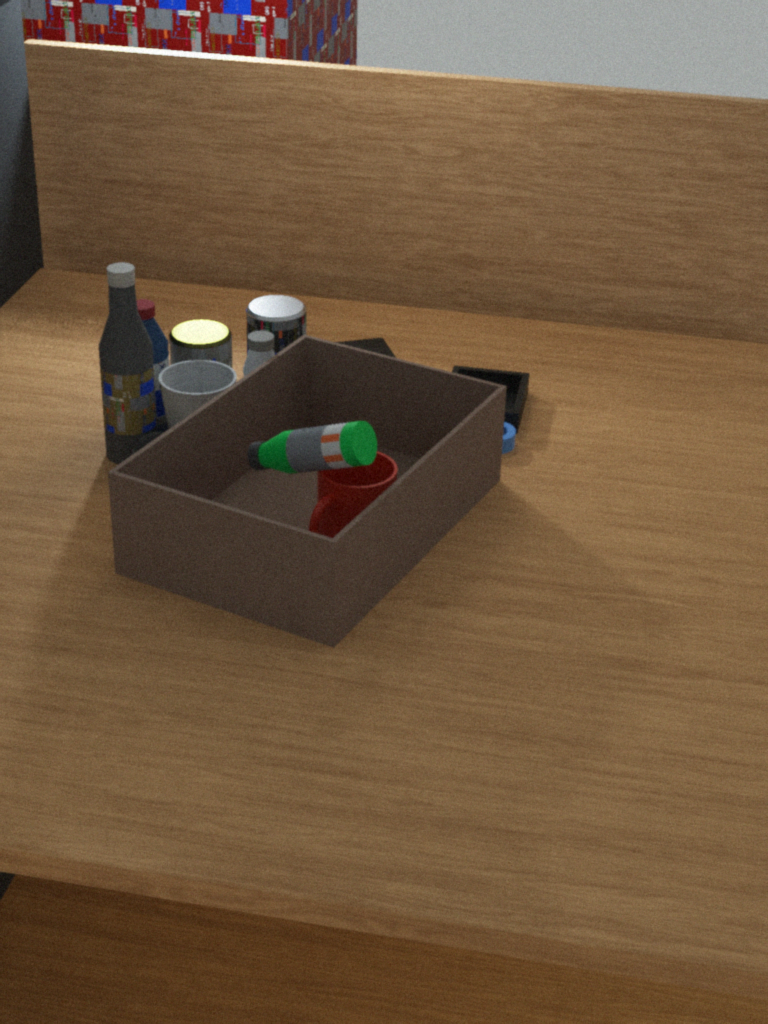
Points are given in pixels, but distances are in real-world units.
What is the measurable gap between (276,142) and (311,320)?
10.01 inches

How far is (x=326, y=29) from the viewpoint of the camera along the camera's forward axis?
3.149m

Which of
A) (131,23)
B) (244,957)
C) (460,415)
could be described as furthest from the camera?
(131,23)

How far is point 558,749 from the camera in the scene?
147.3 centimetres

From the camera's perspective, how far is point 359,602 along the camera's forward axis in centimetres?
162.4

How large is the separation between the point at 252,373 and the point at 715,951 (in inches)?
33.57

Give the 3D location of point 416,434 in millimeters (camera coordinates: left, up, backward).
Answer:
(-38, 90, -1908)

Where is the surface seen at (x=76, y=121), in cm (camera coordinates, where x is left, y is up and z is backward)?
(43.2, 54.9, -232.2)

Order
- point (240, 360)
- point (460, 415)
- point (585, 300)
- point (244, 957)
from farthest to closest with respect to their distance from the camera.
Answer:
point (244, 957), point (585, 300), point (240, 360), point (460, 415)

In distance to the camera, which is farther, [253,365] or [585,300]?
[585,300]

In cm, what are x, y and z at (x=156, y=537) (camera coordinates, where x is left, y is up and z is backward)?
(22.7, -2.5, -164.9)

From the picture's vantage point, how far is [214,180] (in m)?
2.325

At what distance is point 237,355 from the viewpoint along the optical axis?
2.153m

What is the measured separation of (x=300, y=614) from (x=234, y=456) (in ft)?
1.011

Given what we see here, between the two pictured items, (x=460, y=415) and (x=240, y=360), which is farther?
(x=240, y=360)

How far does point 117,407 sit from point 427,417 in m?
0.351

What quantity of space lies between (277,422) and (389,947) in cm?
95.2

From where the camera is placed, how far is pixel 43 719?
149.3 cm

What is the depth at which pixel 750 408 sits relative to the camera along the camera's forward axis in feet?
6.749

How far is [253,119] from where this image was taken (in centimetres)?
226.8

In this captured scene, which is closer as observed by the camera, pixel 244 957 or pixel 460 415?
pixel 460 415

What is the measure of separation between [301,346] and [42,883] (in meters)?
1.104

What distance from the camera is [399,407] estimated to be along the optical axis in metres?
1.903
